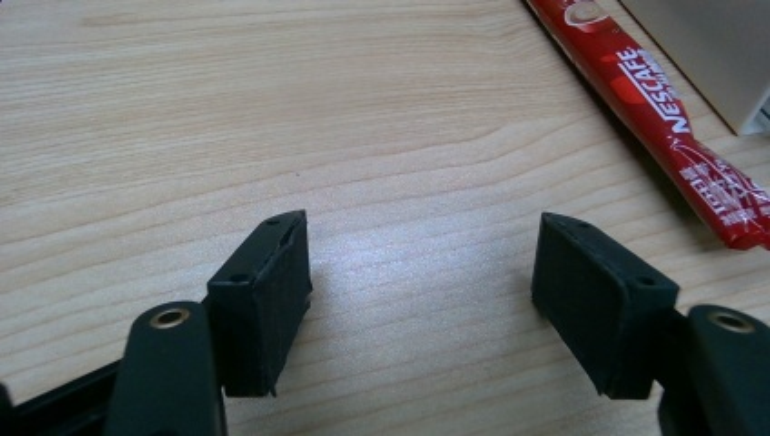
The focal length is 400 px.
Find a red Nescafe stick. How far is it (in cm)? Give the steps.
Location: (669, 118)
Edges: (636, 135), (680, 98)
Apparent size = √((680 - 636)² + (135 - 98)²) = 57 px
Real size ≈ 1.8 cm
Depth = focal length · real size / apparent size = 400 · 1.8 / 57 = 12.6 cm
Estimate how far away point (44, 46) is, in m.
0.157
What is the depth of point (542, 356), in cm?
9.9
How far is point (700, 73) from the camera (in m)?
0.144
